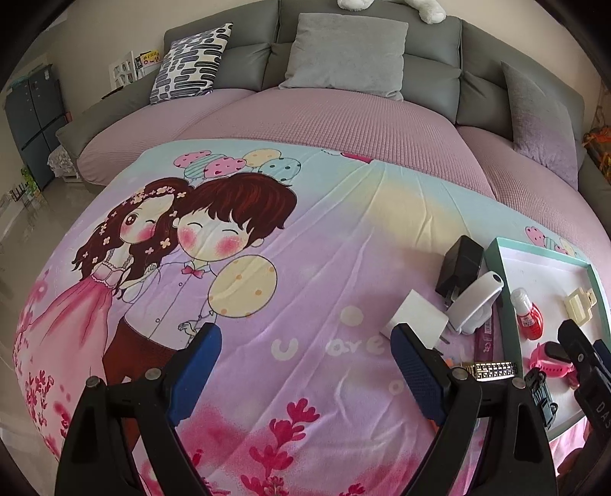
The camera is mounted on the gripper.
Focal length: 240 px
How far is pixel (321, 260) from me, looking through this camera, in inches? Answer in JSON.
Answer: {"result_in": 8.6}
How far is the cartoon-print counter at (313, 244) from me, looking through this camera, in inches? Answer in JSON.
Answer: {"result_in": 9.0}
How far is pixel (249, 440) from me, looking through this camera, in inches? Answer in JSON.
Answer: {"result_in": 5.1}
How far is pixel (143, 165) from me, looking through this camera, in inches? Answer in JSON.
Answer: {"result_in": 13.4}
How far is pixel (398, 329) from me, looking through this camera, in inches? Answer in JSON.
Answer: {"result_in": 4.0}
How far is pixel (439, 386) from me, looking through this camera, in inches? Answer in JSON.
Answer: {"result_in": 2.5}
